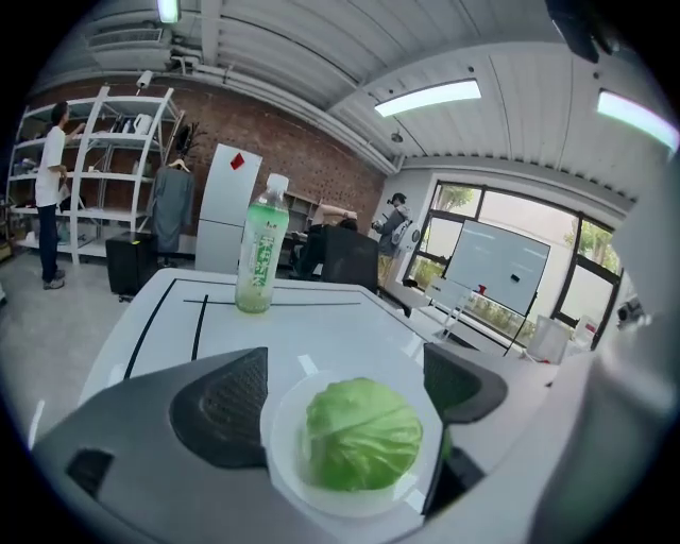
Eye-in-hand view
> Am I right that the surface at (465, 244) is closer to the camera than the surface at (453, 217), or not?
1: No
2: Yes
2: Yes
> Measure how far the surface at (466, 146) and the surface at (465, 244) are from each other.
1: 0.81 m
2: 1.59 m
2: 1.59 m
> How far is the surface at (378, 146) from me, looking through this camera?
1: 1.21 m
2: 0.56 m
3: 2.65 m
3: 2.65 m
> What distance is there between the surface at (436, 231) and the surface at (221, 258)?
1: 3.44 m
2: 2.28 m
1: 3.44 m
> Less than 0.94 m from the camera: is that where the surface at (221, 258) is?
1: Yes
2: No
2: No
> Let me know the depth of the surface at (422, 249).
1: 2.92 m
2: 1.71 m
3: 5.01 m
4: 8.59 m
1: 2.92 m
> Estimate, in the real 3D scene, the distance from the surface at (378, 146) to the surface at (453, 217).
1: 1.33 m
2: 1.97 m
3: 0.61 m
4: 0.90 m
2: 1.97 m
> Estimate the distance between the camera and the surface at (436, 231).
1: 1.93 m
2: 2.72 m
2: 2.72 m
